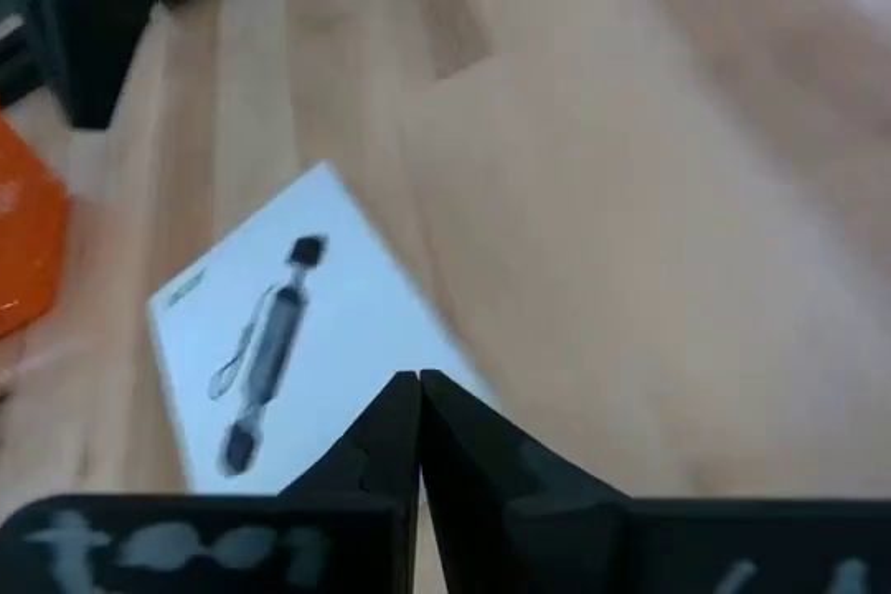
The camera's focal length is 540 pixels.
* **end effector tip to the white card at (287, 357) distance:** 5.6 centimetres
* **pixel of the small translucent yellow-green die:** not found
